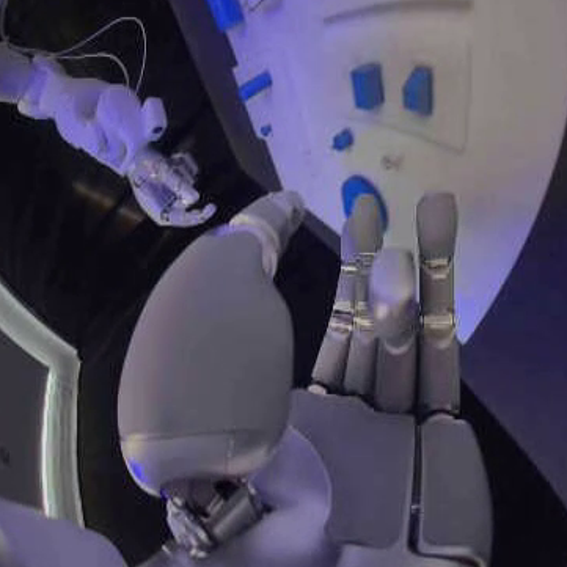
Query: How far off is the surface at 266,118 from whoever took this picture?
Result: About 28.1 cm
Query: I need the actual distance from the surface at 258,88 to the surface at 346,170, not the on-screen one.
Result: About 12.3 cm
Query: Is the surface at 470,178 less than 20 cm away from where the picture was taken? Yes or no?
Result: Yes
